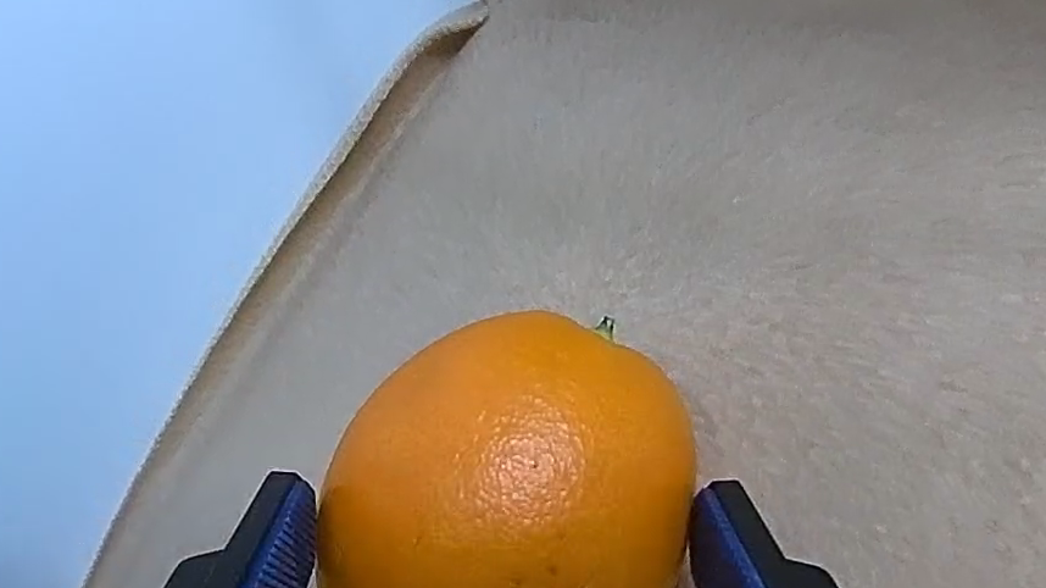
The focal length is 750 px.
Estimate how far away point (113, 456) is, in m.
0.233
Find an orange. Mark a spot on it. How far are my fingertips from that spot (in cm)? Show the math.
Where the fingertips would meet: at (501, 507), depth ≈ 12.9 cm
Orange: at (506, 495), depth ≈ 10.1 cm
Ahead = object depth - fingertip depth = 10.1 - 12.9 = -2.8 cm
Right of the fingertips ≈ 0.0 cm
Down from the fingertips ≈ -1.0 cm
Straight-line distance = sqrt(ahead^2 + right^2 + down^2) = sqrt((-2.8)^2 + 0.0^2 + (-1.0)^2) = 3.0 cm
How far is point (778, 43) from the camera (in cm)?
16.3
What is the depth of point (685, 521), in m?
0.115
